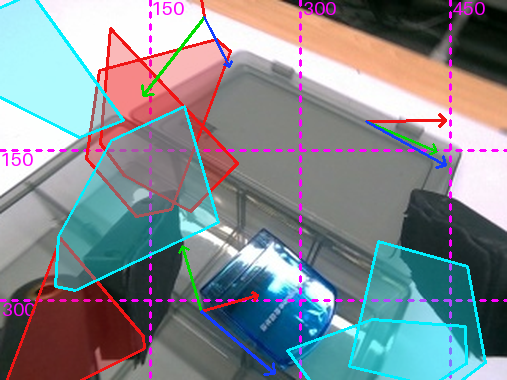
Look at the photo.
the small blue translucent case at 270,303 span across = 5.8 cm.
